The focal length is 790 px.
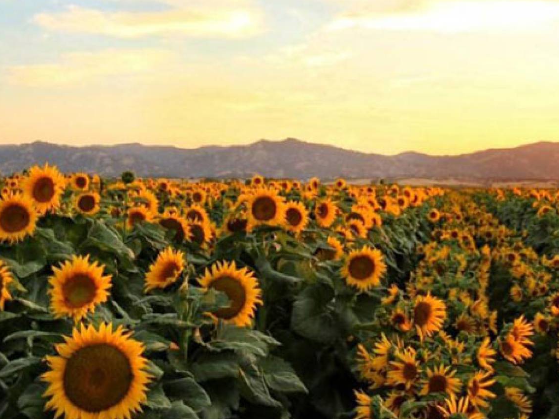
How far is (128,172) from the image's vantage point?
9.75 m

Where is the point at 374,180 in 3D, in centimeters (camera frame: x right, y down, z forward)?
(266, -80, 2193)

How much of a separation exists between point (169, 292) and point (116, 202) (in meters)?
2.53

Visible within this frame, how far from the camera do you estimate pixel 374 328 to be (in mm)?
5667

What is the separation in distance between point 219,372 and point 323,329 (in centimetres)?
198

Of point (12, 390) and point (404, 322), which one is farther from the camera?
point (404, 322)

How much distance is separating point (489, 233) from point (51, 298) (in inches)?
534

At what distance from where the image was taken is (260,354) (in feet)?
13.6

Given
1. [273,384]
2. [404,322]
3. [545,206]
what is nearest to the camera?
[273,384]

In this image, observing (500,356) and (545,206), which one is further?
(545,206)

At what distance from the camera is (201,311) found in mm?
4188

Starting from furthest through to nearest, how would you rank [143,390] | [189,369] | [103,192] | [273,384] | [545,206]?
[545,206] → [103,192] → [273,384] → [189,369] → [143,390]

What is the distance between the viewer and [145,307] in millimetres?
4612

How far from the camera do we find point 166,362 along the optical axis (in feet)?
12.6

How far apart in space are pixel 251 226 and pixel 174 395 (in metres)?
2.96

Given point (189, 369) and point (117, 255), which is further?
point (117, 255)

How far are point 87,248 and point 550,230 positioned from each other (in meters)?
14.1

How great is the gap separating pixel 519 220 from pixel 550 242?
7.89m

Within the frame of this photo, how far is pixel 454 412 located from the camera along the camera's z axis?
3.61 m

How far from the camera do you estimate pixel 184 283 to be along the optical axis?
4136mm

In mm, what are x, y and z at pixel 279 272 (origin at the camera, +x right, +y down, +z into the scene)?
(-4, 484, 6029)

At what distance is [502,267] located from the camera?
12.2 meters

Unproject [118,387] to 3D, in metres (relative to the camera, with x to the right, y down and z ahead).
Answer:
(-0.61, 0.67, 2.98)
